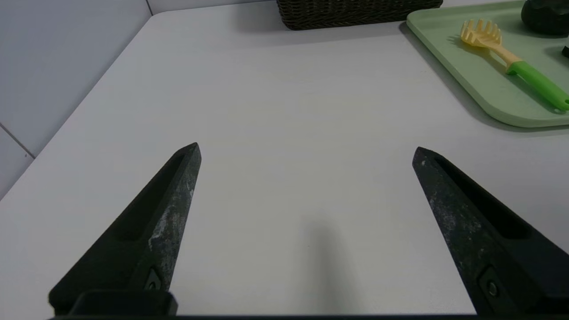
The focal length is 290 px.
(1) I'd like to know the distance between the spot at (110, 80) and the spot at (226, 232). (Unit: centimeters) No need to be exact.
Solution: 30 cm
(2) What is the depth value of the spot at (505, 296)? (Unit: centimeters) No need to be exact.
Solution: The depth is 7 cm.
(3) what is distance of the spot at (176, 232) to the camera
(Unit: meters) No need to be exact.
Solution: That's 0.09 m.
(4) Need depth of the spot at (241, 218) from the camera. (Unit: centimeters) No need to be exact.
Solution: 20 cm from the camera.
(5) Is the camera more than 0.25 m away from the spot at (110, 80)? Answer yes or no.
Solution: yes
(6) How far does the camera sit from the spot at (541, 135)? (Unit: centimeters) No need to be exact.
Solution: Close to 23 cm.
